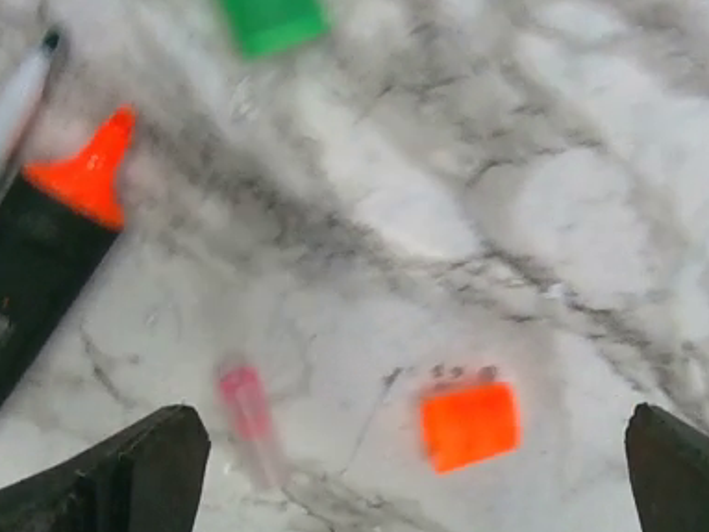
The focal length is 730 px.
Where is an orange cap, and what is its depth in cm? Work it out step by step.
Position in the image: (469, 423)
Edge pixels: (422, 435), (517, 416)
Size in pixels = sqrt((517 - 422)^2 + (435 - 416)^2) = 97 px
Real size: about 3.4 cm
Depth = focal length * real size / size in pixels = 730 * 3.4 / 97 = 25.6 cm
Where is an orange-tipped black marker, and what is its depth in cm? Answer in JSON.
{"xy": [54, 225], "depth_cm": 18.1}
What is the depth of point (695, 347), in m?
0.291
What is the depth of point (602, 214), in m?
0.257
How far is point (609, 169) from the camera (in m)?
0.253
